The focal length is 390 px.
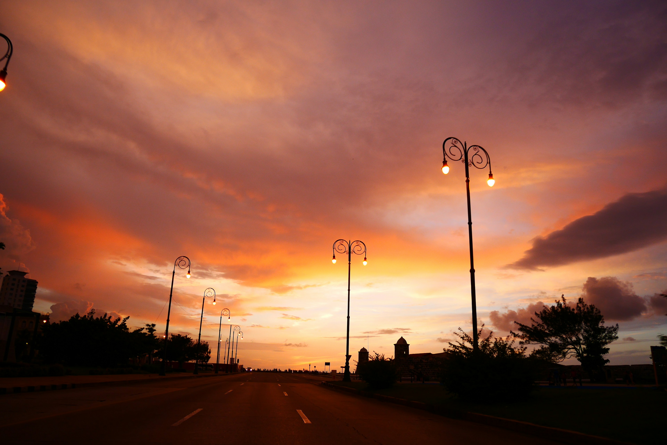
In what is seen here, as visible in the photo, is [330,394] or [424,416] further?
[330,394]

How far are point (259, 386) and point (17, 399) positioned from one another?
60.7 ft

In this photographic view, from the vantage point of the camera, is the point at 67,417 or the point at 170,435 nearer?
the point at 170,435

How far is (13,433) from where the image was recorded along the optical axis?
23.6 ft

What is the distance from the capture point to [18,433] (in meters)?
7.17

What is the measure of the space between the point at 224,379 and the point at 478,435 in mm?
42019

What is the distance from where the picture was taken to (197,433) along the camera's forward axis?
8055mm

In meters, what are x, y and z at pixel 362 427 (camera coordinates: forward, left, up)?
(10.01, -0.74, -5.20)

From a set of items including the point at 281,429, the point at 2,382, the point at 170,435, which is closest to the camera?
the point at 170,435

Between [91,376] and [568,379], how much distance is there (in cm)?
4829

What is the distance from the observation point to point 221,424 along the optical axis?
30.9 feet

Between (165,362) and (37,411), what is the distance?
1257 inches

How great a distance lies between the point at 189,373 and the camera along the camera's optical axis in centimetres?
6091

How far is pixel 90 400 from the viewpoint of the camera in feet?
43.6

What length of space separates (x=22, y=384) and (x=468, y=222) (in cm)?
2014

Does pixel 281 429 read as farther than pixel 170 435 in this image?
Yes

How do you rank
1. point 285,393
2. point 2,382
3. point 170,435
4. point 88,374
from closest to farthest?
point 170,435, point 2,382, point 285,393, point 88,374

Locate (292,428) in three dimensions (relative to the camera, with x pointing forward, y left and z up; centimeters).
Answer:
(941, 99, -492)

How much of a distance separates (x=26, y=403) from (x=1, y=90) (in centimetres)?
904

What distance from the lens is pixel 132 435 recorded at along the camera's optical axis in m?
7.57

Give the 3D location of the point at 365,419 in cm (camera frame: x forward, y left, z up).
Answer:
(1163, -96, -583)

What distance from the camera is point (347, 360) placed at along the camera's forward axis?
33875 millimetres

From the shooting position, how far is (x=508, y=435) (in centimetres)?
921
